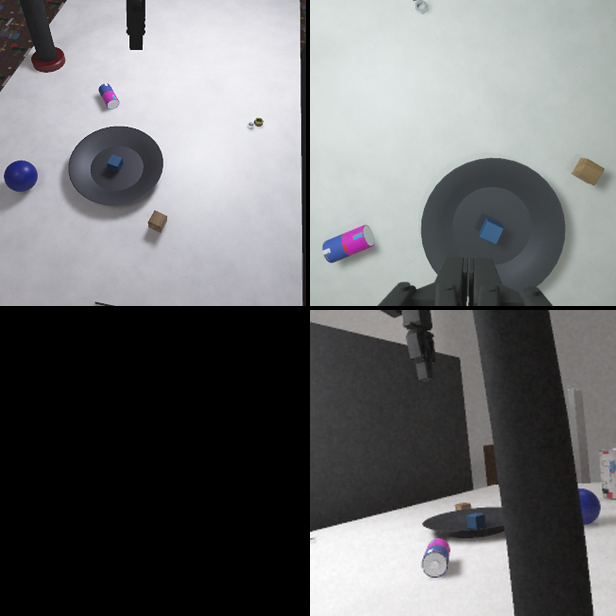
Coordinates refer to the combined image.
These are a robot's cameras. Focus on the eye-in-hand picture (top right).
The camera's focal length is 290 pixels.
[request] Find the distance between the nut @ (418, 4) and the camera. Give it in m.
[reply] 0.421
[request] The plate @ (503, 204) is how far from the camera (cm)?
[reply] 42.8
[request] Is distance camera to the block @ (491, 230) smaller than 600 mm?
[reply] yep
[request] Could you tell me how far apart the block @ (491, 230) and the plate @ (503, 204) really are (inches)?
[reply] 1.8
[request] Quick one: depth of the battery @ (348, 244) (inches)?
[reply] 16.0
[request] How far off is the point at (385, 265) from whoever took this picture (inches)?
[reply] 17.3
